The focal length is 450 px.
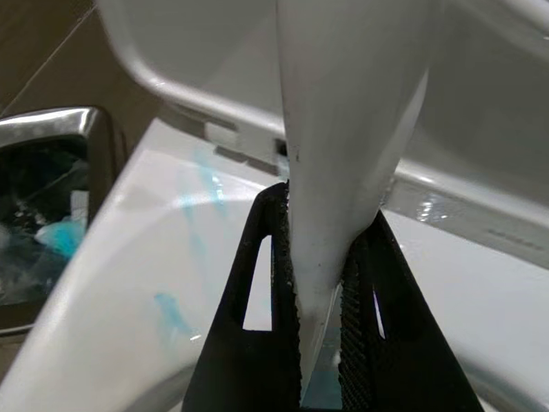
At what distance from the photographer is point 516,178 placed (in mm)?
166

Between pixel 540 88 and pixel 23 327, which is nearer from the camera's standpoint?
pixel 540 88

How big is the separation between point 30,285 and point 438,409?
0.442 m

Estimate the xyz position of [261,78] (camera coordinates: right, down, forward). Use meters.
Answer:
(-0.006, -0.054, 0.189)

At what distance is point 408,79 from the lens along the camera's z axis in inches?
2.65

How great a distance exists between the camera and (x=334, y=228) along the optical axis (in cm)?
9.1

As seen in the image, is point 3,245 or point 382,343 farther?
point 3,245

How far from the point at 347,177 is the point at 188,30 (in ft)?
0.450

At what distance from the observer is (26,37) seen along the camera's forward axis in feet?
1.588

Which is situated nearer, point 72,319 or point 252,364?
point 252,364

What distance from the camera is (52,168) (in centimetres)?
48.6

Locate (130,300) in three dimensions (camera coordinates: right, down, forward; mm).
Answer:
(-74, 48, 223)

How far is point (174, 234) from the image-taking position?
23.3 centimetres

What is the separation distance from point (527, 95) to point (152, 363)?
19.0 centimetres

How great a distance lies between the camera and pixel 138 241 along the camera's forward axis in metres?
0.235

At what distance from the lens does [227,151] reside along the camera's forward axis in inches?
9.79

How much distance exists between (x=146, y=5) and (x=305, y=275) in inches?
5.66

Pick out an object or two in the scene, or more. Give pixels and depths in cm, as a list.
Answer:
- toilet brush [343,112]: 6.9 cm
